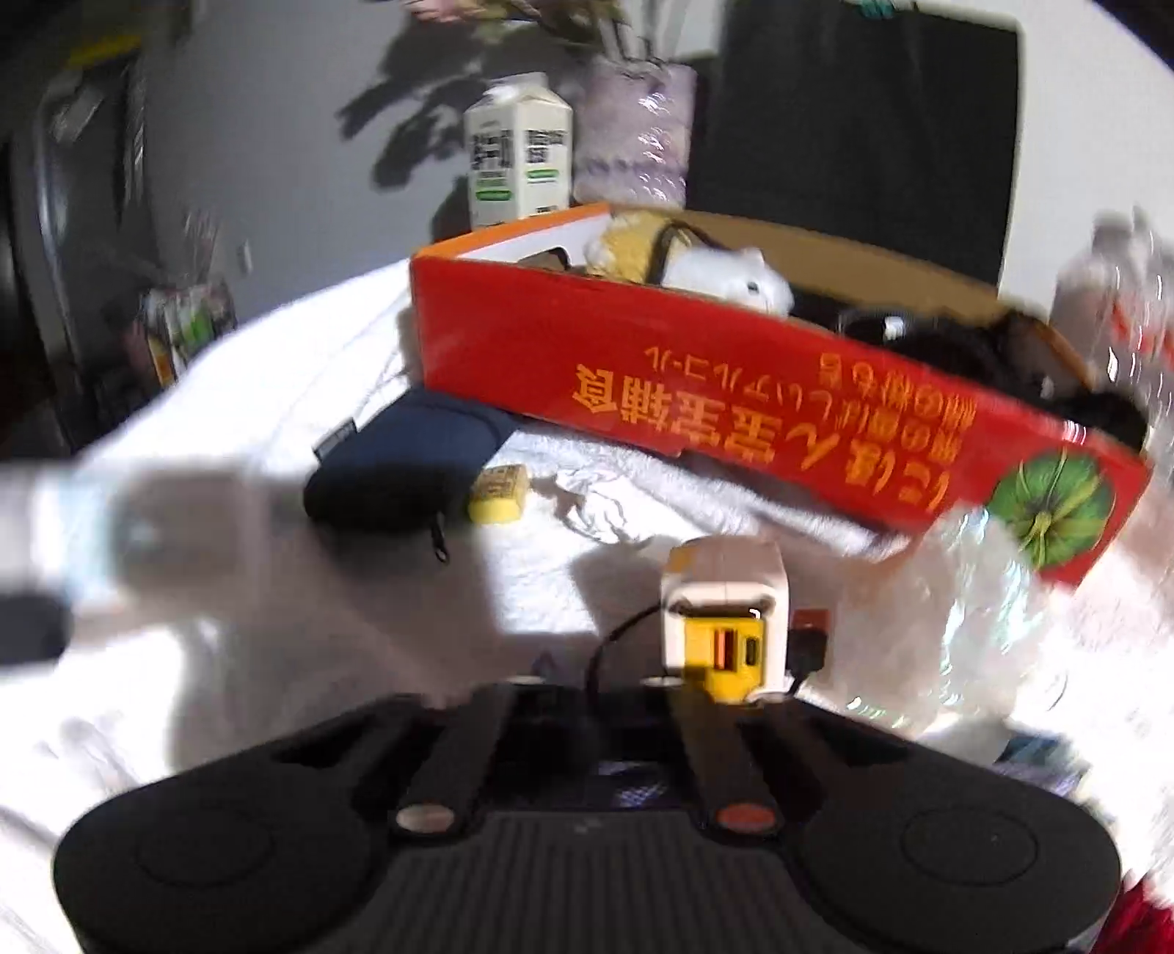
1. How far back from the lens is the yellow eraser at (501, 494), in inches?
8.6 inches.
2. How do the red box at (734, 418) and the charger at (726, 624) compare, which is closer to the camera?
The charger.
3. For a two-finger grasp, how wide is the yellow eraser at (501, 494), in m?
0.024 meters.
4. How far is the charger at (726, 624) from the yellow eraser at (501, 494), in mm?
116 millimeters.
